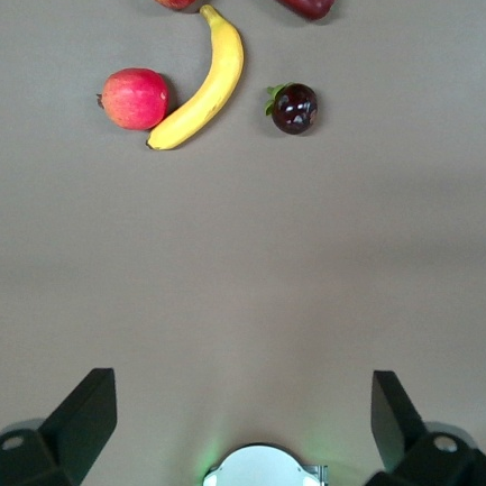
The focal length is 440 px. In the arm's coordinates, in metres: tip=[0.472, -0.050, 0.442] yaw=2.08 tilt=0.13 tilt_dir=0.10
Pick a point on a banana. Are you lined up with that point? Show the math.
Banana: pixel (183, 122)
Where the gripper would land: (280, 205)
Gap right in the picture ≈ -0.118 m
Gap up in the picture ≈ 0.113 m
Picture right, in the arm's axes = (cos(yaw), sin(yaw)) = (cos(2.08), sin(2.08)) = (-0.487, 0.873)
Picture up, in the arm's axes = (-sin(yaw), cos(yaw)) = (-0.873, -0.487)
Move = gap right · picture right + gap up · picture up = -0.118 · (-0.487, 0.873) + 0.113 · (-0.873, -0.487) = (-0.041, -0.158) m
Target = tip + move = (0.472, -0.050) + (-0.041, -0.158) = (0.431, -0.208) m
Length of the move = √((-0.041)² + (-0.158)²) = 0.163 m
Lined up (within 0.02 m)? 0.163 ≥ 0.02, so no
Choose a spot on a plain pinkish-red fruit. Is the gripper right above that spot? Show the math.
Plain pinkish-red fruit: pixel (134, 99)
Where the gripper would land: (280, 205)
Gap right in the picture ≈ -0.167 m
Gap up in the picture ≈ 0.141 m
Picture right, in the arm's axes = (cos(yaw), sin(yaw)) = (cos(2.08), sin(2.08)) = (-0.487, 0.873)
Picture up, in the arm's axes = (-sin(yaw), cos(yaw)) = (-0.873, -0.487)
Move = gap right · picture right + gap up · picture up = -0.167 · (-0.487, 0.873) + 0.141 · (-0.873, -0.487) = (-0.042, -0.214) m
Target = tip + move = (0.472, -0.050) + (-0.042, -0.214) = (0.430, -0.264) m
Length of the move = √((-0.042)² + (-0.214)²) = 0.218 m
Lined up (within 0.02 m)? 0.218 ≥ 0.02, so no
